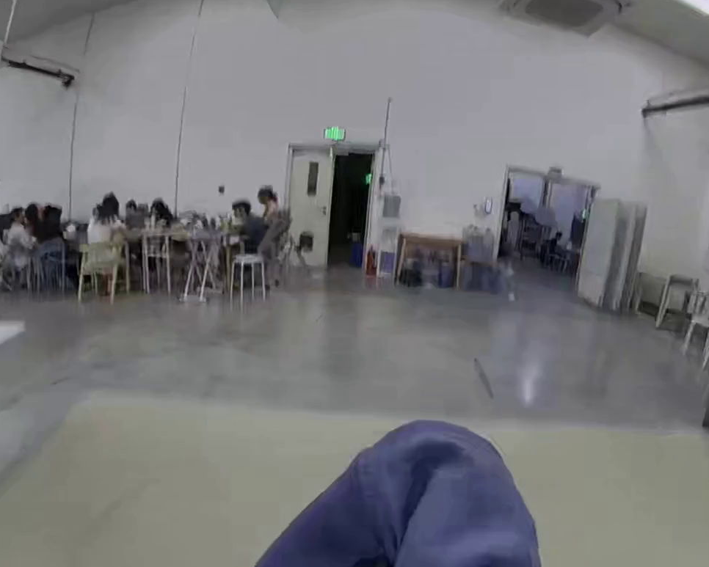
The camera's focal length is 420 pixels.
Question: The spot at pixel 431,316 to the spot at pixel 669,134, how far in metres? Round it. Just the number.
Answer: 6.4

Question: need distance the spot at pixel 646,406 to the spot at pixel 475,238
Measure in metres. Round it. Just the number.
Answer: 4.4

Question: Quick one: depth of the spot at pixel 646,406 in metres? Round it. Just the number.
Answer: 2.4

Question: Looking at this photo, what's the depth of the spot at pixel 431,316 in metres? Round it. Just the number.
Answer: 4.4

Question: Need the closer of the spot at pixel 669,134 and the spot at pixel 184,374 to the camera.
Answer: spot at pixel 184,374

